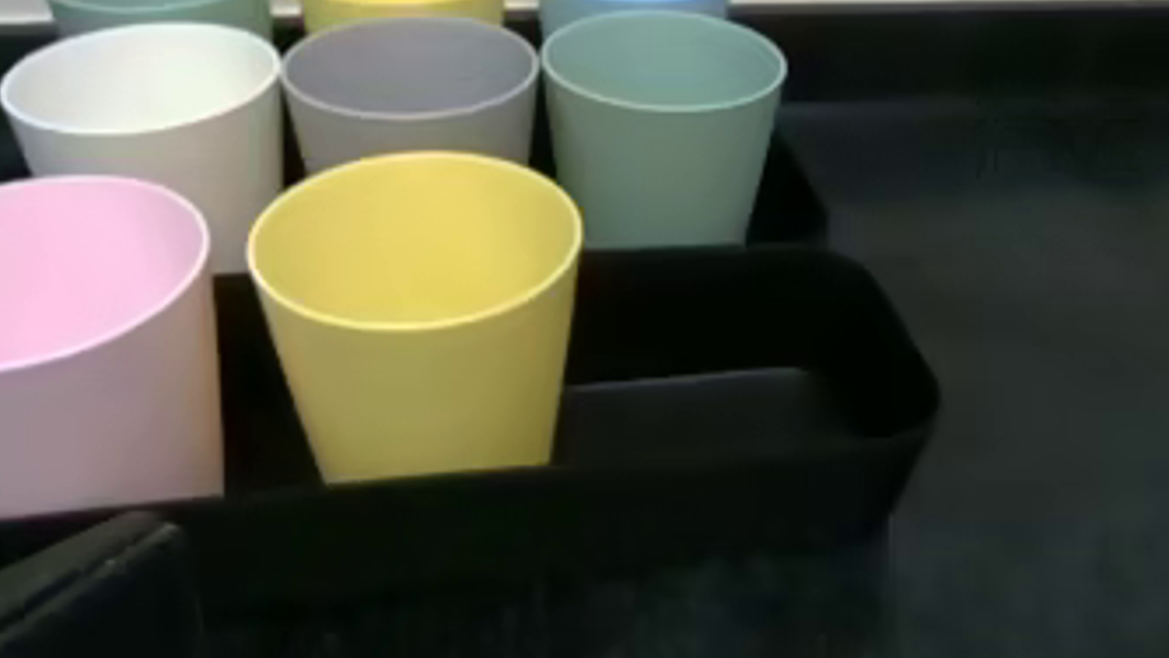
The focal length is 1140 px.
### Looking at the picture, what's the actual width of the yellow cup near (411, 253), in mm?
Around 64 millimeters.

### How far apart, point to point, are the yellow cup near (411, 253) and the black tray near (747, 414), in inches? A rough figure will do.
Around 4 inches.

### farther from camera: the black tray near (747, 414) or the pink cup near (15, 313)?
The black tray.

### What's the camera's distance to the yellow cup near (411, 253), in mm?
Around 291 millimeters.

